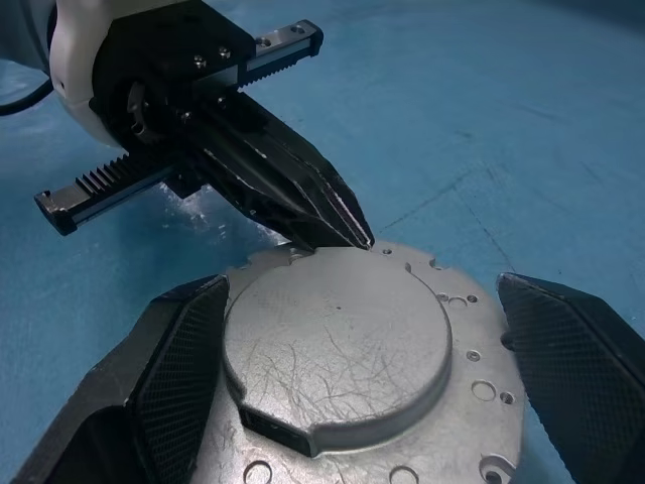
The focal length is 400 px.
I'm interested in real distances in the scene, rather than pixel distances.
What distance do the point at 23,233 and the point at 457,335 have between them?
202 mm

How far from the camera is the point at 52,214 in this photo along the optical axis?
4.40 inches

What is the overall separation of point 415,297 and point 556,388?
3.4 cm

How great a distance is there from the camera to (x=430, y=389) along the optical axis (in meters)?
0.080

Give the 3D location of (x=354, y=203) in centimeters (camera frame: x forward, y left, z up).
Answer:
(12.6, -1.2, 1.2)

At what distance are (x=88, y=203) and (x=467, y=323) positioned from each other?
11.1 cm

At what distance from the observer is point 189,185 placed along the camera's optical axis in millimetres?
141

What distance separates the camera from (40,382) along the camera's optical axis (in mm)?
137

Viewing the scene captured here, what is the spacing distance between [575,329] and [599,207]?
0.156 metres

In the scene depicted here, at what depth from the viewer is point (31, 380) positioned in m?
0.137

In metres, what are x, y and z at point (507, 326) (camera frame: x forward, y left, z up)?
(0.097, -0.047, -0.021)

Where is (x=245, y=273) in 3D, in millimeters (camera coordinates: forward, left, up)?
(113, 21, -9)

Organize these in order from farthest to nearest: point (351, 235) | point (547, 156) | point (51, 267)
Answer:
point (547, 156) → point (51, 267) → point (351, 235)

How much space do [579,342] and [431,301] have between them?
0.032 metres

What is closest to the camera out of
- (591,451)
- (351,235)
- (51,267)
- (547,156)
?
(591,451)

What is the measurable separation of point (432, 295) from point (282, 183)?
5.5 centimetres

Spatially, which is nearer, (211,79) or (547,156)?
(211,79)

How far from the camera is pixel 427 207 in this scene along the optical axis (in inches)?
7.79

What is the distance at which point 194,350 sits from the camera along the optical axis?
0.262ft

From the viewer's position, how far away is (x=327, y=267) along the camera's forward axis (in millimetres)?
108

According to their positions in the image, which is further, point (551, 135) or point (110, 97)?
point (551, 135)

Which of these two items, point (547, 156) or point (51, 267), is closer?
point (51, 267)

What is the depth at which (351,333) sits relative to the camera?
3.58 inches
